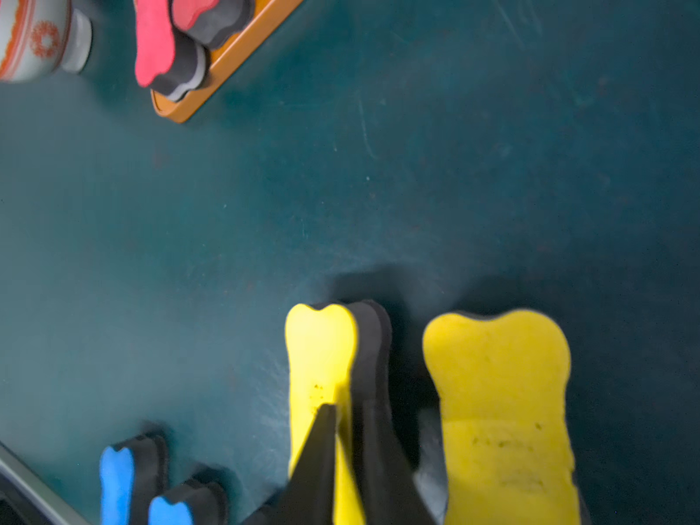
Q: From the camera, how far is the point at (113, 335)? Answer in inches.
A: 8.5 inches
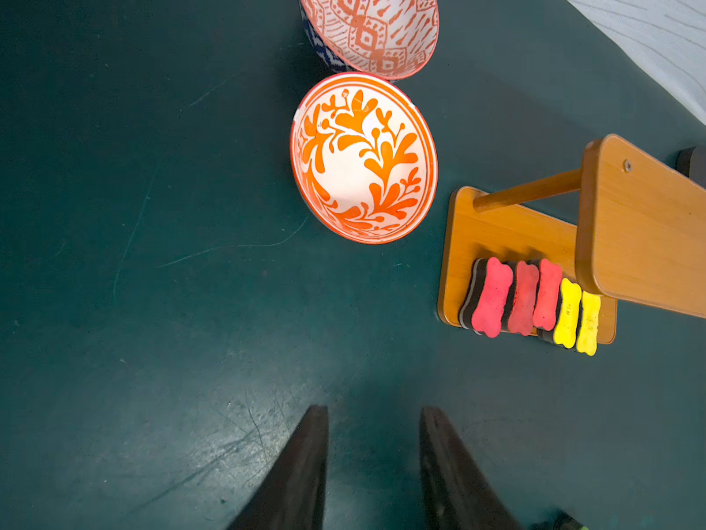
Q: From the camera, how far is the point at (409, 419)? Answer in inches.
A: 11.0 inches
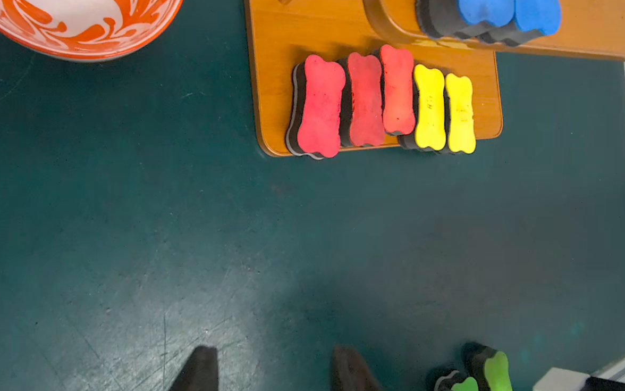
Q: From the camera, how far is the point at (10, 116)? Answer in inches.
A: 7.4 inches
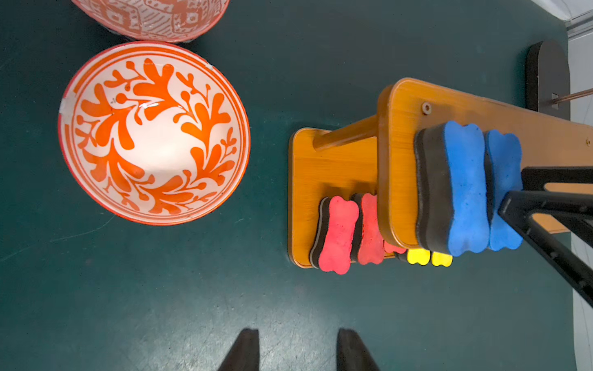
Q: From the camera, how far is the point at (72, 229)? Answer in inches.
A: 8.1 inches
